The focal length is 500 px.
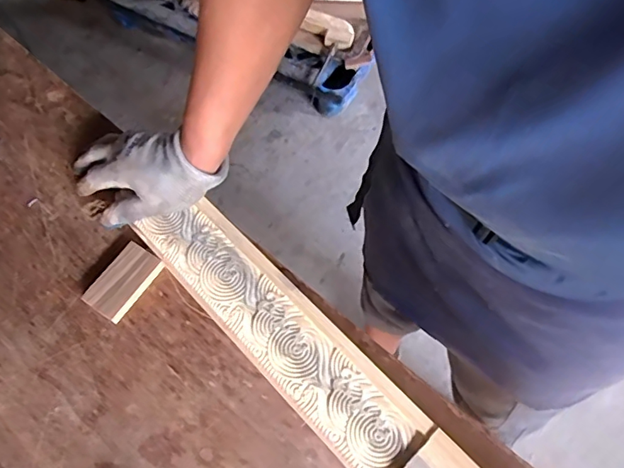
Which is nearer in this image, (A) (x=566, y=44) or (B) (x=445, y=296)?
(A) (x=566, y=44)

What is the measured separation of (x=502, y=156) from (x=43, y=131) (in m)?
0.572

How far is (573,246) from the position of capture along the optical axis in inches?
11.20

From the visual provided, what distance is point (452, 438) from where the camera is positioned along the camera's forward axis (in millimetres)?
444

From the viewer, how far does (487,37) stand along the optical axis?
241 millimetres

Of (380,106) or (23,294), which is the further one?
(380,106)

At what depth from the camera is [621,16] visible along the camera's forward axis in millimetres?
184

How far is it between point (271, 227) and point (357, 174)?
33.3 centimetres

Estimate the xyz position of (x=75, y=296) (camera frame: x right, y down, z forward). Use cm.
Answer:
(-25.8, 6.8, 51.9)

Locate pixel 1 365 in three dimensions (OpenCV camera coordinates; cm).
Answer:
(-31.7, 13.4, 48.0)

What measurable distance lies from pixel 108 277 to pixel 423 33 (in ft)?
1.309

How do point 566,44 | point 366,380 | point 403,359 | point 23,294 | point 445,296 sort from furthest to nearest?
point 403,359
point 445,296
point 23,294
point 366,380
point 566,44

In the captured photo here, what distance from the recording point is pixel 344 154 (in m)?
1.609

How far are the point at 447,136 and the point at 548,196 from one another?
0.068 m

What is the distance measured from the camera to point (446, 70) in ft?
0.910

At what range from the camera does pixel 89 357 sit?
19.35 inches

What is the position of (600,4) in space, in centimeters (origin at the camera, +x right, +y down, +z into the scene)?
(10.2, -8.2, 18.7)

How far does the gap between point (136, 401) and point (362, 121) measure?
1.368m

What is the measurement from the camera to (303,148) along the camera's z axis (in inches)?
62.61

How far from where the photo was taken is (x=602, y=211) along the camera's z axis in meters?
0.246

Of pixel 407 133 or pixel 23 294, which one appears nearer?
pixel 407 133

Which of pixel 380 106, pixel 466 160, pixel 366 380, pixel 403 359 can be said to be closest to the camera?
pixel 466 160

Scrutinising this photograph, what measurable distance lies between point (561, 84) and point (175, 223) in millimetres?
406
